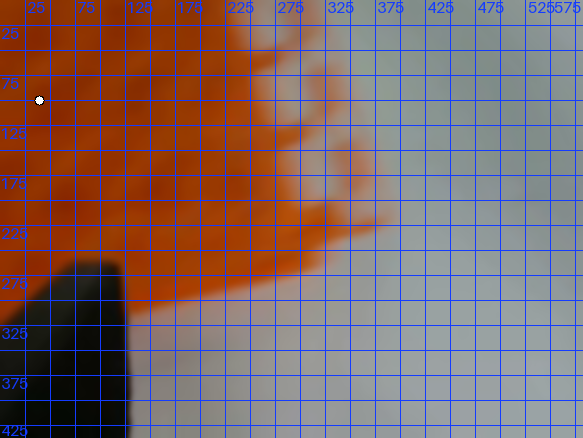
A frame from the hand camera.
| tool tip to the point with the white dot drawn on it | 31 centimeters |
